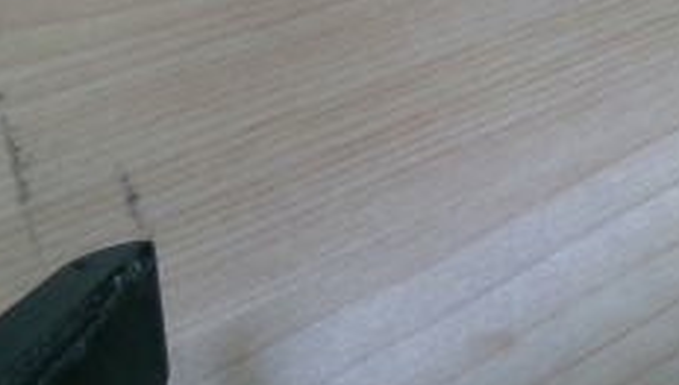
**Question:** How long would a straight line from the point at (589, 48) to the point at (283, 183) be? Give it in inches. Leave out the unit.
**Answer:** 3.0

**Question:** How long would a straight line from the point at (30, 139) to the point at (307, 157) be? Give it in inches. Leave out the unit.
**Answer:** 2.4

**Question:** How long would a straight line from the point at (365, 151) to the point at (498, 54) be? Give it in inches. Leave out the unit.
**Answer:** 1.5

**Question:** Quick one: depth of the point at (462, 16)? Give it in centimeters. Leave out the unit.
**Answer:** 15.0

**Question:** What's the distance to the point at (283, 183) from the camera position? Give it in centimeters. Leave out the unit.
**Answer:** 13.6

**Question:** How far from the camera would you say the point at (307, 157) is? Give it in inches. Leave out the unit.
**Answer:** 5.5

